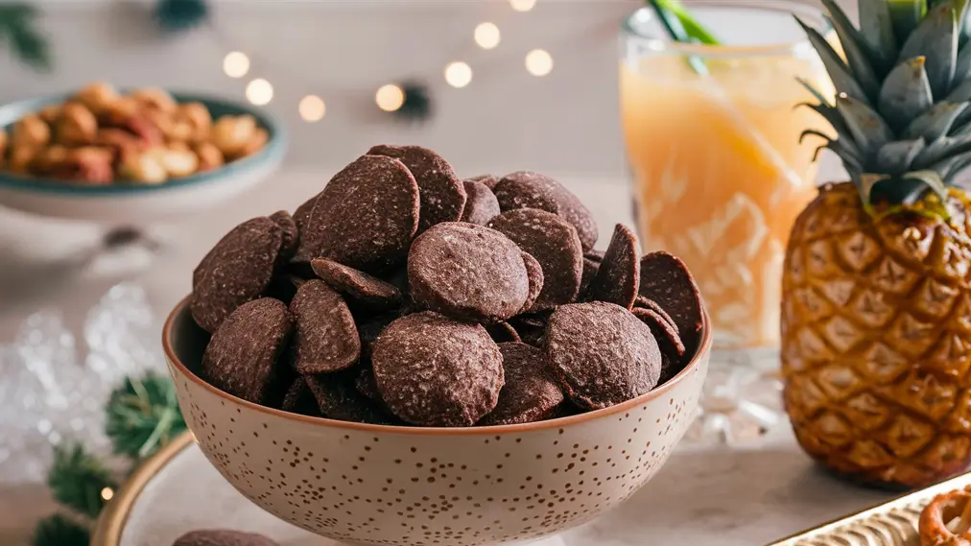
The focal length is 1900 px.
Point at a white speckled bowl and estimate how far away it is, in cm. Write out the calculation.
Location: (431, 488)
Edge pixels: (218, 470), (637, 488)
Apparent size = √((637 - 218)² + (488 - 470)²) = 419 px
Physical size ≈ 13.2 cm
Distance = focal length · physical size / apparent size = 1900 · 13.2 / 419 = 59.9 cm
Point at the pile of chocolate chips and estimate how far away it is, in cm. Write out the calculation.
Location: (441, 301)
Edge pixels: (194, 294), (698, 309)
Apparent size = √((698 - 194)² + (309 - 294)²) = 504 px
Physical size ≈ 15.9 cm
Distance = focal length · physical size / apparent size = 1900 · 15.9 / 504 = 59.9 cm
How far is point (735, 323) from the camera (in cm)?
87.1
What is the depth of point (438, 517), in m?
0.589
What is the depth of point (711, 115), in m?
0.815
